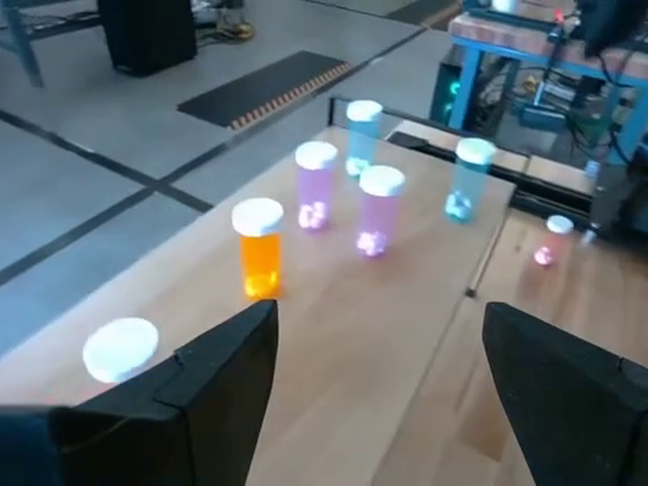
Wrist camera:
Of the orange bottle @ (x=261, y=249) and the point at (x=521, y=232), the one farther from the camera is the point at (x=521, y=232).
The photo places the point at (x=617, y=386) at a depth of 0.063 metres.
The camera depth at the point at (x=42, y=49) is 3.180 metres.
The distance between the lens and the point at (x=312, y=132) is 2.479 metres.
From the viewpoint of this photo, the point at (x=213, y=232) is 0.319 metres away.
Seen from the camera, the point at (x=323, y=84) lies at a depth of 3.023 metres.
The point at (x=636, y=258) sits 0.537 metres from the camera.
